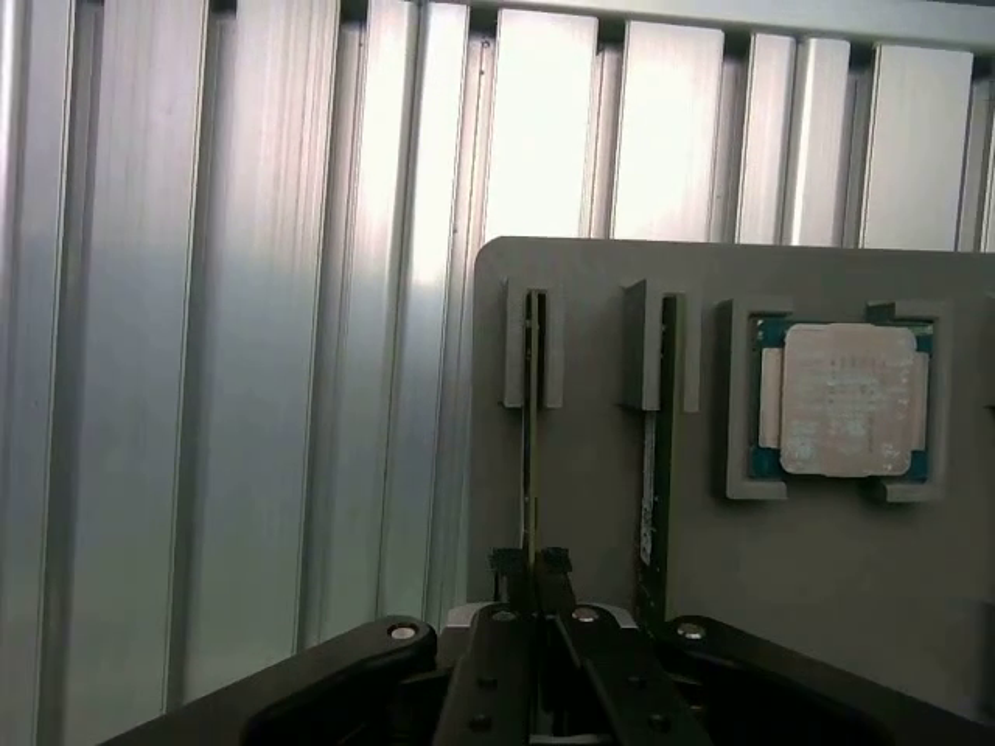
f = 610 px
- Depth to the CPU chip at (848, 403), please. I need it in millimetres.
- 171 millimetres
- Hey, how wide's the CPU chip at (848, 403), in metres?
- 0.048 metres
